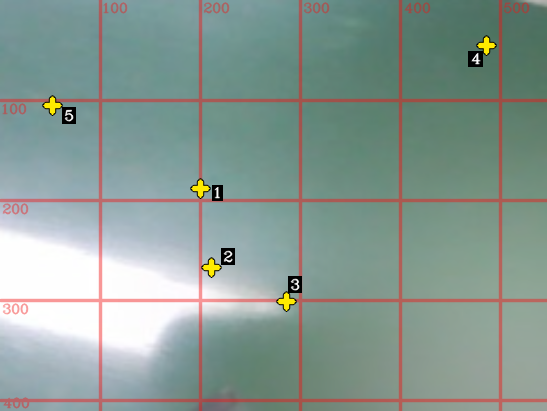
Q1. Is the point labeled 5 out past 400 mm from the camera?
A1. Nope.

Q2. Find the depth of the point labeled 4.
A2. Approximately 206 mm.

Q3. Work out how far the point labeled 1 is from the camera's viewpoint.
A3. The point labeled 1 sits about 203 mm away.

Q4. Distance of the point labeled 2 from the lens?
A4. 202 mm or so.

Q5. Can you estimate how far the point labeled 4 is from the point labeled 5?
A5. They're about 85 mm apart.

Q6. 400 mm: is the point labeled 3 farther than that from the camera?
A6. Nope.

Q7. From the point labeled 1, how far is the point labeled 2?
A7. Approximately 15 mm.

